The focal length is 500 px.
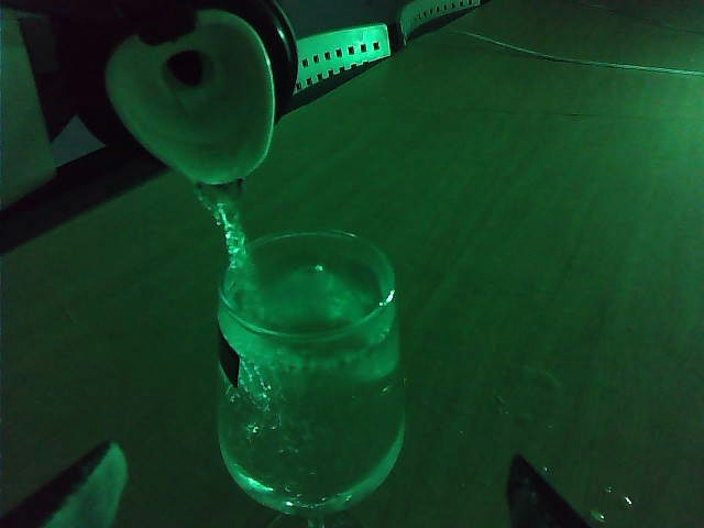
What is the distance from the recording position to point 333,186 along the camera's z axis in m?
0.67

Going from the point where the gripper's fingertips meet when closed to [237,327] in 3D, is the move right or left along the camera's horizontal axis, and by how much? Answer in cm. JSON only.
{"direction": "left", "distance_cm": 2.9}

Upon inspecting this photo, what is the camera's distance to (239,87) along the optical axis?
0.453 feet

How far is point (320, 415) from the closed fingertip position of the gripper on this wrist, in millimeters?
78

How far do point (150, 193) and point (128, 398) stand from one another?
33.4 cm

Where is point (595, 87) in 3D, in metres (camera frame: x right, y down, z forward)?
(0.468, -0.345, 0.992)

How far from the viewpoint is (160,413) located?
39.0cm

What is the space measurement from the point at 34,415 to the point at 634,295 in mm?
547

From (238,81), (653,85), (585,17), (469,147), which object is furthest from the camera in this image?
(585,17)

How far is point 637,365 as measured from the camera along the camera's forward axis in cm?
43.3

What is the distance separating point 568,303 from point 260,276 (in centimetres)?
39.9

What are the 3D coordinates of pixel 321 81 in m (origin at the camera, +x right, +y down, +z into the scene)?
(-0.075, -0.368, 1.023)

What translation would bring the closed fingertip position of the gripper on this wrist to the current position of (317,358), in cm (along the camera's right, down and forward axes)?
(-0.4, -0.7, 6.2)

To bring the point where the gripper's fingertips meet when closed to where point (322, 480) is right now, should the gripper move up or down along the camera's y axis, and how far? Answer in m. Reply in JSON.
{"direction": "down", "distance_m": 0.043}

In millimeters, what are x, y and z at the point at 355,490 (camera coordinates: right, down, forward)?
(-1, 87, 193)

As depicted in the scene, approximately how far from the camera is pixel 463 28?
1352mm

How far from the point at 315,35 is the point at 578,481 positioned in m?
0.94

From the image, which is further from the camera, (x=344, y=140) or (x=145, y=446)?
(x=344, y=140)

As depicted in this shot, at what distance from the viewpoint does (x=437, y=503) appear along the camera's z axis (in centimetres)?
33.7

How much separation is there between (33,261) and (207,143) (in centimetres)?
49.6

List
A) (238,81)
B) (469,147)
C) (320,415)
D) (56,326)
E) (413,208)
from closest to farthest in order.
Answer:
(238,81) < (320,415) < (56,326) < (413,208) < (469,147)

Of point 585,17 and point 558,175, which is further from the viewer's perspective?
point 585,17

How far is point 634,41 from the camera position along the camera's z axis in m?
1.27

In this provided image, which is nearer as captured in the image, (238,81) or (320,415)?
(238,81)

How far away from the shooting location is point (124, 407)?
1.291 ft

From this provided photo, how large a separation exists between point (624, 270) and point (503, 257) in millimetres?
126

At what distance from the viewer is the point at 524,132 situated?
81.9 centimetres
